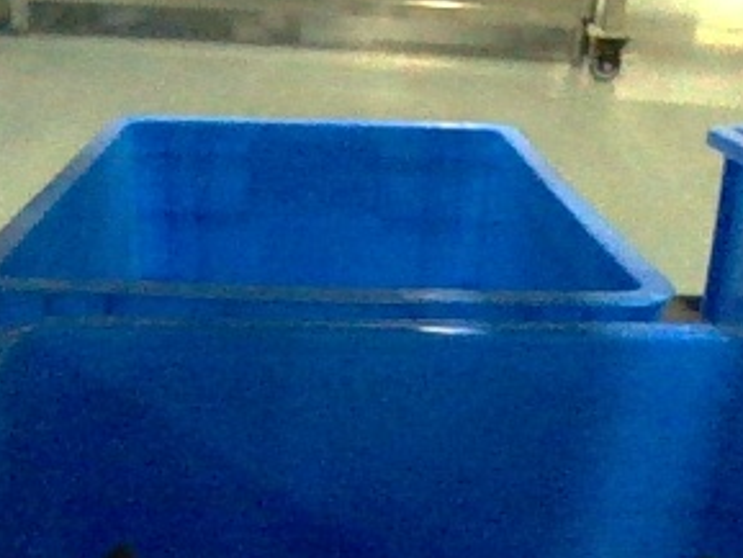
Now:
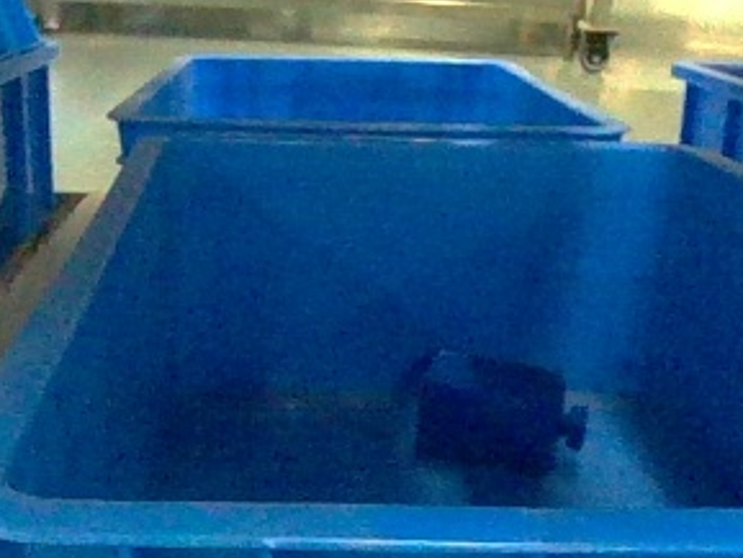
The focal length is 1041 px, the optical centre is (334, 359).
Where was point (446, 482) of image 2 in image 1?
out of view
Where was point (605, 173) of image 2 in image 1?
[639, 376]
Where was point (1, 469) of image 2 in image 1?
out of view
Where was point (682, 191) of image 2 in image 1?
out of view
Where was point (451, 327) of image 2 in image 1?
out of view
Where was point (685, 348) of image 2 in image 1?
out of view
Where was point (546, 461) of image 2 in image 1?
out of view
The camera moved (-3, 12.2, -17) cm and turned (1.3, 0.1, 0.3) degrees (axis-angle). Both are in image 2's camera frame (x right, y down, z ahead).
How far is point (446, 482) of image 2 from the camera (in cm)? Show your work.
Match in image 1: out of view, so can't triangulate
Estimated depth ≈ 54.6 cm
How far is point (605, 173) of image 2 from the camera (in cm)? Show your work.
Match in image 1: (639, 376)
Lens distortion: small
Corrected for the turn = (639, 376) rotated by (-1.3, -0.1, -0.3) degrees = (637, 398)
Parallax in y = 398 - 173 = 225 px
Pixels from centre = 398 - 359 = 39 px
Depth = (focal length × move down - pixels from centre × move ahead) / parallax = (1041 × 12.2 - 39 × (-17)) / 225 = (12700.2 - (-663)) / 225 = 13363.2 / 225 = 59.4 cm
